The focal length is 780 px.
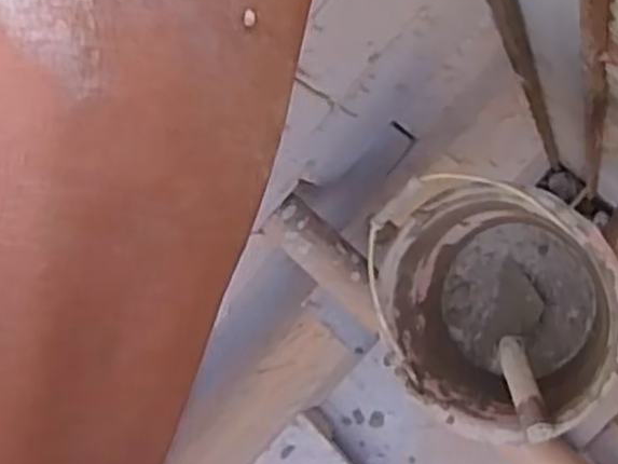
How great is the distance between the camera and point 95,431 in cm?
14.1

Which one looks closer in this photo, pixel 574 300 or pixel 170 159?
pixel 170 159

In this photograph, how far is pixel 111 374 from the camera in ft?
0.46

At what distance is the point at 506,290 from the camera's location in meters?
1.02

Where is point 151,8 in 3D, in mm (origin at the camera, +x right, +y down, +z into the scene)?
(-24, -35, 128)

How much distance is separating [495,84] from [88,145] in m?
1.48

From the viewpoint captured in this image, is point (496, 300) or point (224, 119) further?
point (496, 300)

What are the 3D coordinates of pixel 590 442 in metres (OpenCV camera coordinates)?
(0.391, 0.295, 1.047)

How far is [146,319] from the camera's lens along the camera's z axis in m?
0.14

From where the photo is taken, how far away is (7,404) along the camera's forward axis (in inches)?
5.02

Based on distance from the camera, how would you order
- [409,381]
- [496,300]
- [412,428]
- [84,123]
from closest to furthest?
[84,123], [409,381], [496,300], [412,428]

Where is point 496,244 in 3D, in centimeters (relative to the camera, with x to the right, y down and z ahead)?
(25.5, 1.7, 103.2)

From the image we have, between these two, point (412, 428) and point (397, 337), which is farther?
point (412, 428)

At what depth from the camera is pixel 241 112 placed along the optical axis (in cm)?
14.4

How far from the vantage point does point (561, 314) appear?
3.286 ft

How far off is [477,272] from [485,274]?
0.48 inches

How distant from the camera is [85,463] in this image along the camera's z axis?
0.14 meters

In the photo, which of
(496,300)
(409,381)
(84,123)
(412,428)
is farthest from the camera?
(412,428)

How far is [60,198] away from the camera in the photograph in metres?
0.13

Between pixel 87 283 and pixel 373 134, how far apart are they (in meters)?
1.07

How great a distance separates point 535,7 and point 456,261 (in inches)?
21.60

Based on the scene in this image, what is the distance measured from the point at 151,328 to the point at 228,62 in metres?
0.05

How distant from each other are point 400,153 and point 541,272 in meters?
0.44
